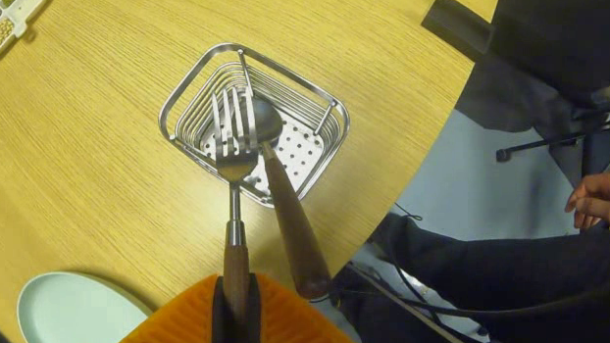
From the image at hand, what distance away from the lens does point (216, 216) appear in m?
0.260

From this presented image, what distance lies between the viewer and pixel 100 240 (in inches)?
9.65

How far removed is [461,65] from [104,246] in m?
0.411

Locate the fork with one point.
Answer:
[232, 158]

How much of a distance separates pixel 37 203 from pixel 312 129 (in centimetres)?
28.8

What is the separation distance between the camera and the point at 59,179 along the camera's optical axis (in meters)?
0.244

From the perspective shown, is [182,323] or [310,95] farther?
[310,95]

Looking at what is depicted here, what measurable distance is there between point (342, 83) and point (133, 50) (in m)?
0.211

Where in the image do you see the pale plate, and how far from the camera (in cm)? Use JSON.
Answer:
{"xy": [74, 314], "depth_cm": 22.4}

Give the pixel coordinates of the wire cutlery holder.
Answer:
(306, 145)

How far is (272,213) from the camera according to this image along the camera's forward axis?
10.19 inches

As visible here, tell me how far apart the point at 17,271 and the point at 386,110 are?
0.437 metres

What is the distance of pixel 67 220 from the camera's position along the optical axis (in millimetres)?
242

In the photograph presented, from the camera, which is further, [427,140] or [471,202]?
[471,202]

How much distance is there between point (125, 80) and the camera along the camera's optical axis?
0.259 meters

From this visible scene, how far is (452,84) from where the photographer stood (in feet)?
0.926

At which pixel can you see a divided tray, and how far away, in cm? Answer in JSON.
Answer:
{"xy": [8, 15], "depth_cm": 22.8}

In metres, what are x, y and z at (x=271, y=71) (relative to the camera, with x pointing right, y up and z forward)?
(-0.027, 0.098, 0.257)

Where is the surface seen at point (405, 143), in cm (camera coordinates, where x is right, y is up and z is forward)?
(9.1, 2.7, 27.3)

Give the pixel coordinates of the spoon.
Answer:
[281,181]

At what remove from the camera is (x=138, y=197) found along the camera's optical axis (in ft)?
0.834
